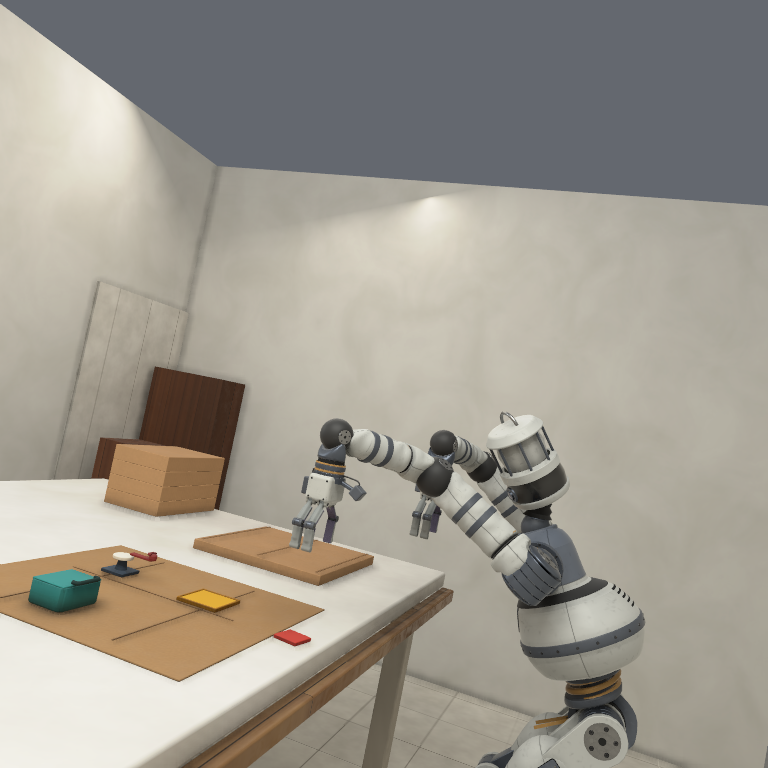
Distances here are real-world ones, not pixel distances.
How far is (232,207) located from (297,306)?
764 millimetres

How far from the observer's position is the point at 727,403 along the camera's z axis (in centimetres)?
303.3

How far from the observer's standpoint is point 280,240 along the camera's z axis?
152.49 inches

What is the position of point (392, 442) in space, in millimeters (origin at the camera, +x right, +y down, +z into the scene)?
(18, 125, 1455)

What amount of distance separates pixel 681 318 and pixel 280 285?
209.5cm

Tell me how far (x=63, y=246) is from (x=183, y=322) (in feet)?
3.135

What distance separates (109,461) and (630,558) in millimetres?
2504

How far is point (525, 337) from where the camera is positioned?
335.9cm

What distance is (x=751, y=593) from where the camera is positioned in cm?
292.0

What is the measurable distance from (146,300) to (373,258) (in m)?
1.243

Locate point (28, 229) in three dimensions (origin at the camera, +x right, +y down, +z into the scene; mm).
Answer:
(-1533, -666, 2932)

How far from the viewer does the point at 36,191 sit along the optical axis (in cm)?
293.7

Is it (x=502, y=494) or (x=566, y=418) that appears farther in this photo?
(x=566, y=418)

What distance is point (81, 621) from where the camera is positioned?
121.6cm

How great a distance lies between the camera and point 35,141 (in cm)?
289.1

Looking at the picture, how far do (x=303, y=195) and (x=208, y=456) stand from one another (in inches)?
75.23

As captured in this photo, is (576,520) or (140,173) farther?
(140,173)

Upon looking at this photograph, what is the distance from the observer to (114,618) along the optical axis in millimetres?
1263

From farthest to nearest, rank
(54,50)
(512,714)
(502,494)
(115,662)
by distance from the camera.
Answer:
(512,714), (54,50), (502,494), (115,662)

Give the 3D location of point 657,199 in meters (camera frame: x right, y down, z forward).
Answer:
(1.299, -0.876, 3.230)

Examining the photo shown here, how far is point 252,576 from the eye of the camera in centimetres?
175.6

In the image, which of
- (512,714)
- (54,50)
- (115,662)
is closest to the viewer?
(115,662)

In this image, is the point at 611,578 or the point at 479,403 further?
the point at 479,403
